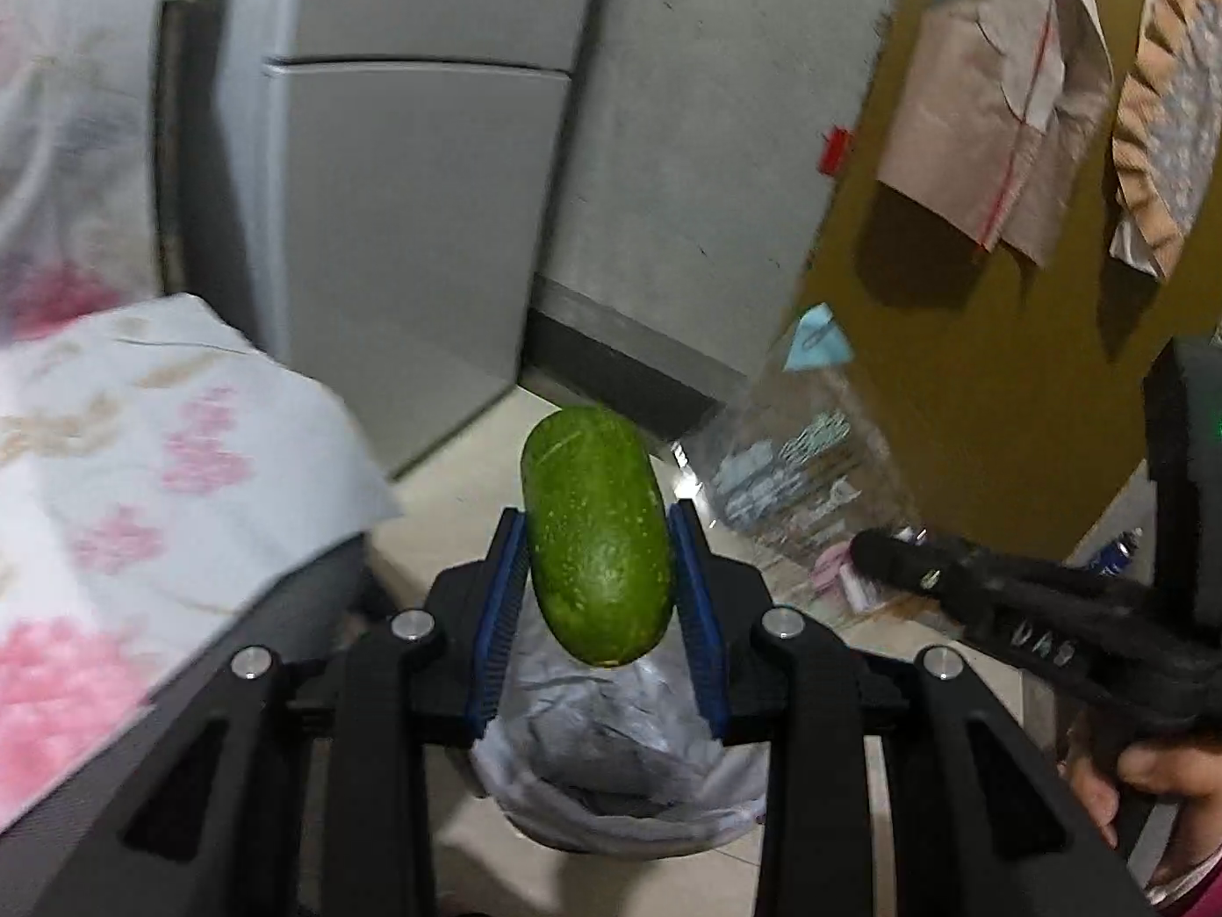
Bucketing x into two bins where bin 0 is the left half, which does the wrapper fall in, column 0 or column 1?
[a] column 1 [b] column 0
[a] column 1
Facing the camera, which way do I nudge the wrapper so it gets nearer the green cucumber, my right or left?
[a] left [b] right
[b] right
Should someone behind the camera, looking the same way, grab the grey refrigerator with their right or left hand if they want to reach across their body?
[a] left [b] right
[b] right
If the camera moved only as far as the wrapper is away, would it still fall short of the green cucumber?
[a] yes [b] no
[b] no
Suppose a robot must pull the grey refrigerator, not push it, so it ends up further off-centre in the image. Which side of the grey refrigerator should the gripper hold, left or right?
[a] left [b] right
[a] left
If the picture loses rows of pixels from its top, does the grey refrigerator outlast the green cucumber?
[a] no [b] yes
[a] no
